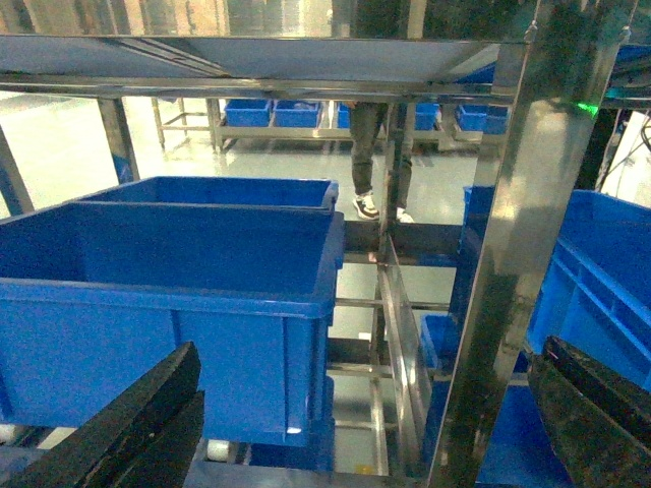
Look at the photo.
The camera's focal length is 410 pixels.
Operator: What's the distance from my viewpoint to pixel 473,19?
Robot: 17.8 cm, roughly.
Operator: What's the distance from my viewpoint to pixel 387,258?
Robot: 94.3 cm, roughly.
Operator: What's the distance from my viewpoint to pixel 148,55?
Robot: 30.9 cm, roughly.
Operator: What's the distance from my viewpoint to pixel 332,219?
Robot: 63.1 cm, roughly.
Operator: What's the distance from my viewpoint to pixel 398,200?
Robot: 102.2 cm, roughly.
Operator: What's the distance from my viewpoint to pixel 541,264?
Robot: 21.4 cm, roughly.
